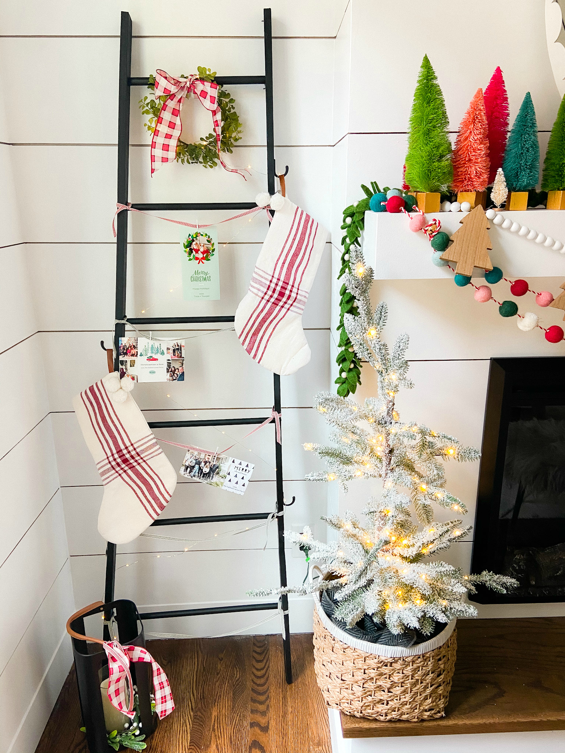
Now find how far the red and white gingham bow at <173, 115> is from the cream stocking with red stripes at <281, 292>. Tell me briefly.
54 centimetres
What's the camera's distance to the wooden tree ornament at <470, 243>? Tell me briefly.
Approximately 170 centimetres.
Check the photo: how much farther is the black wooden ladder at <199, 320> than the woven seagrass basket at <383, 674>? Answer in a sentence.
My estimate is 29 centimetres.
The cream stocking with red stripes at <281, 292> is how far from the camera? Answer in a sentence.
I'd estimate 200 centimetres.
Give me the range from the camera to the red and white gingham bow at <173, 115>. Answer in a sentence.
Its depth is about 195 centimetres.
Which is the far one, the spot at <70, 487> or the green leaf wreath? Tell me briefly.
The spot at <70, 487>, I'd say.
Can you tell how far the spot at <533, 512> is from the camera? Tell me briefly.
Around 215 centimetres.
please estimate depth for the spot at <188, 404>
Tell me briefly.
About 226 centimetres.
